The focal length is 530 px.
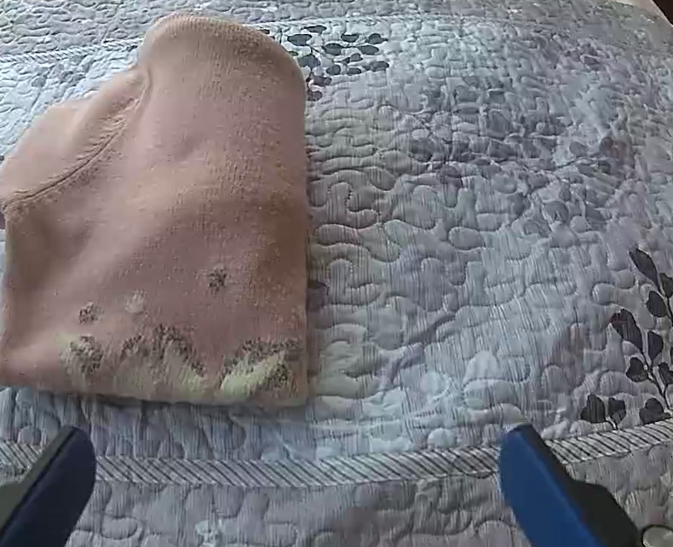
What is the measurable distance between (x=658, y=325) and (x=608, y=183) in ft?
0.458

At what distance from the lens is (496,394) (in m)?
0.317

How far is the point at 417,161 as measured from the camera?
423 millimetres

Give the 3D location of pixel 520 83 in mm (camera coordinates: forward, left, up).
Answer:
(494, -192, 197)

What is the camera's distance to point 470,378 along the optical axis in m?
0.324

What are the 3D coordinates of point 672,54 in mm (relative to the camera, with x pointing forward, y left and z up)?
(580, -479, 310)

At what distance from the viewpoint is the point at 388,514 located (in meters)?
0.281

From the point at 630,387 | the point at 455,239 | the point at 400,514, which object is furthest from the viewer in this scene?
the point at 455,239

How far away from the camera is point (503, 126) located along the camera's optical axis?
458mm

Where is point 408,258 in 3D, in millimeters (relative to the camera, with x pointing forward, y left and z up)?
(377, -52, 11)

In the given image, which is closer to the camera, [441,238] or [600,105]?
[441,238]

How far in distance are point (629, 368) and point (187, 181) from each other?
33.2 cm

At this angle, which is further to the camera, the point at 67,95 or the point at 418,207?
the point at 67,95

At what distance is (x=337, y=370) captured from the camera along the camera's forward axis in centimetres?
33.3

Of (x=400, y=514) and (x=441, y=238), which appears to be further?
(x=441, y=238)

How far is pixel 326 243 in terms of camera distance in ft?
1.254

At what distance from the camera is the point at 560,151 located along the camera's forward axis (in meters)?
0.447

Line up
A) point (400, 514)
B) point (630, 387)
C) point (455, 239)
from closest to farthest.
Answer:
point (400, 514), point (630, 387), point (455, 239)

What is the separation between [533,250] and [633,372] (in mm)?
120

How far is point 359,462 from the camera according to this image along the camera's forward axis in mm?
295

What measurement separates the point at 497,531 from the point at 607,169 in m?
0.332

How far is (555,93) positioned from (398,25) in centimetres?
19.3

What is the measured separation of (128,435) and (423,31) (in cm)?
50.3
